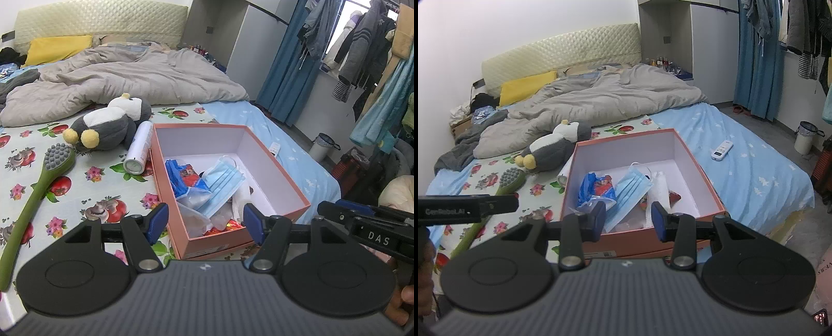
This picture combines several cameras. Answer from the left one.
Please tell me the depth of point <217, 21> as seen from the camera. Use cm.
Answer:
185.5 centimeters
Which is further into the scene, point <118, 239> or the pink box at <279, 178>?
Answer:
the pink box at <279, 178>
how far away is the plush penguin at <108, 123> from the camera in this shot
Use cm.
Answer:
46.9 centimeters
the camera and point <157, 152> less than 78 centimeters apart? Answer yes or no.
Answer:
yes
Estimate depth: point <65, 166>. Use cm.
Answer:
41.9 centimeters
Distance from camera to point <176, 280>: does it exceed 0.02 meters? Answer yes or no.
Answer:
yes
